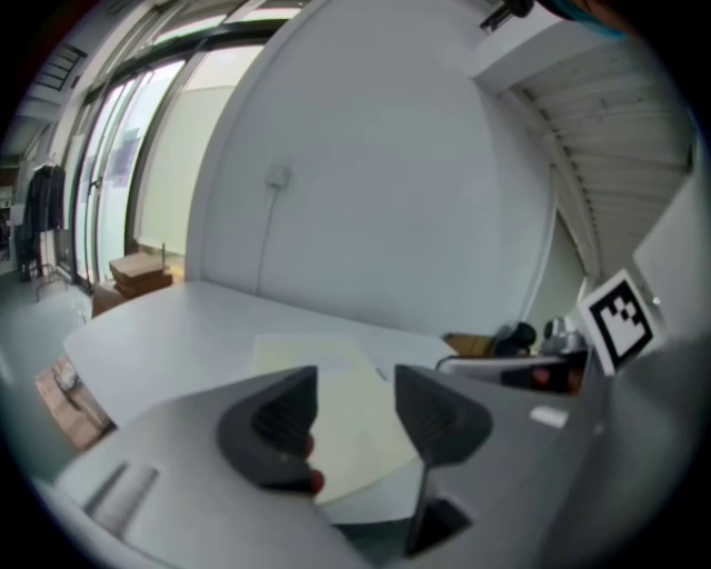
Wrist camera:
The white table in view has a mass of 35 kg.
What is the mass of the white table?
35 kg
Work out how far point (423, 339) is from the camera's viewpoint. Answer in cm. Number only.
68.9
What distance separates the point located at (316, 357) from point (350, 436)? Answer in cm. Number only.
17.6
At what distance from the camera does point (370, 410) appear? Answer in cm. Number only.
23.5
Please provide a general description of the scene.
The wide-angle view shows an indoor room with white walls, a white table and a pale yellow sheet lying on the tabletop. Tall glass doors or windows stand on the left, with dark clothing hanging near them and brown boxes beside the table. Two dark gripper jaws extend into the foreground.
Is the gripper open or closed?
The gripper is open.
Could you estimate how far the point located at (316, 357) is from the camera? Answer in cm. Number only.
33.3
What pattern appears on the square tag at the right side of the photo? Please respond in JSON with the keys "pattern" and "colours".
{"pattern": "blocky square fiducial marker", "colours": ["black", "white"]}
